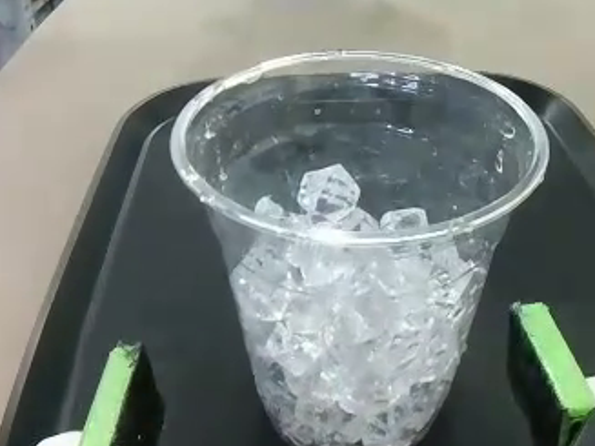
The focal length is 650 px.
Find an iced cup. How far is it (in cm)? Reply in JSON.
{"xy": [359, 237], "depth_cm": 13.4}
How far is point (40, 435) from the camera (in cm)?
19.5
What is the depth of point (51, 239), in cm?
29.6
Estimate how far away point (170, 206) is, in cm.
31.5
